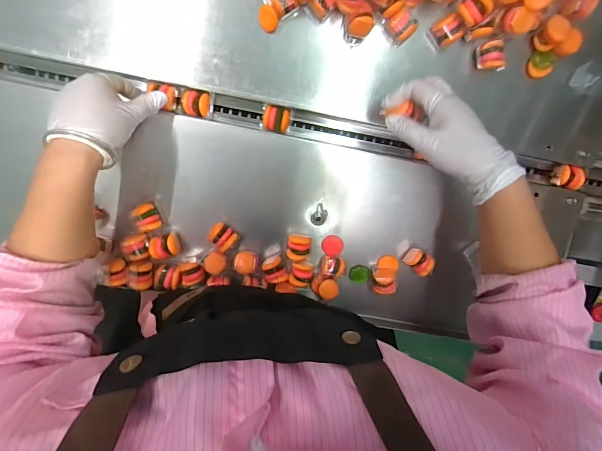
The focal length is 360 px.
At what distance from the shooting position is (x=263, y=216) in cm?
49.2

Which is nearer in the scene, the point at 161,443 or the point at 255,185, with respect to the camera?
the point at 161,443

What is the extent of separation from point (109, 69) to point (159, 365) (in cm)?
36.1

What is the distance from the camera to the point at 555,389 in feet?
0.985

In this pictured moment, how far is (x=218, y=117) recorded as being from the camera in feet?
1.539

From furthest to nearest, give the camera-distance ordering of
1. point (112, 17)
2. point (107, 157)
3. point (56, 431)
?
point (112, 17) → point (107, 157) → point (56, 431)

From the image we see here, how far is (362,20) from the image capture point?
394mm

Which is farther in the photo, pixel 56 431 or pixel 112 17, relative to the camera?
pixel 112 17

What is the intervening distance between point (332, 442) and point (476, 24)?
1.427 feet

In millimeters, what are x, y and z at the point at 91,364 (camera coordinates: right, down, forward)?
(-166, 109, 291)

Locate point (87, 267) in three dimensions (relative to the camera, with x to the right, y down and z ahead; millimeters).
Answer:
(-209, 40, 355)

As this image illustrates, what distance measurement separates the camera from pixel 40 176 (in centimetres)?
33.2

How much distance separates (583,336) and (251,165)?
1.333ft

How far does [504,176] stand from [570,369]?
0.177 meters

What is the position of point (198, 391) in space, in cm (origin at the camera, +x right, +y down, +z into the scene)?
(-6.9, 11.1, 24.8)

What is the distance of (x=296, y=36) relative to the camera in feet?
1.389

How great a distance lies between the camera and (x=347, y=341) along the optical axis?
0.972 feet

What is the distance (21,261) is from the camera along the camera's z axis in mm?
323

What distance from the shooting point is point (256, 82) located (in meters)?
0.434

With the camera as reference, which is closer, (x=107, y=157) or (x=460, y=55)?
(x=107, y=157)

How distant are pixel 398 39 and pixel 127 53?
1.082 feet

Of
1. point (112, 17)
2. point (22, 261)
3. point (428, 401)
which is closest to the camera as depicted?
point (428, 401)
